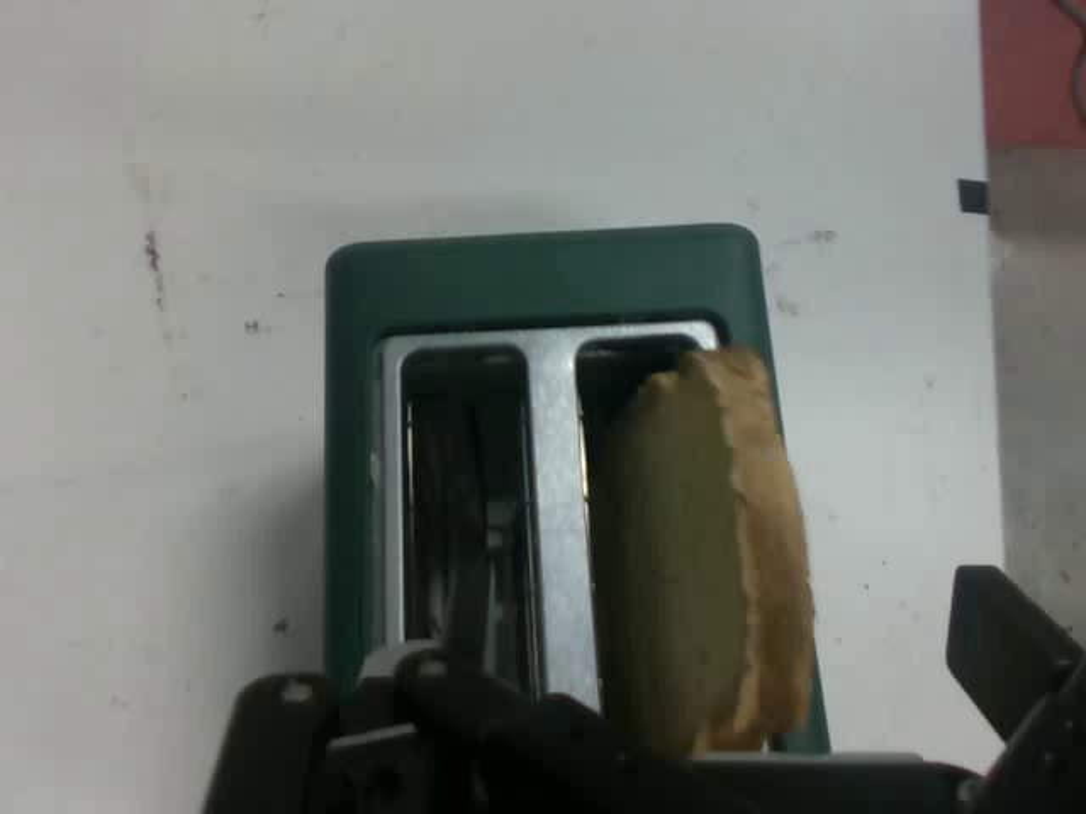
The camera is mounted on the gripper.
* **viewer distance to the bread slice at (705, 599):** 23.6 cm
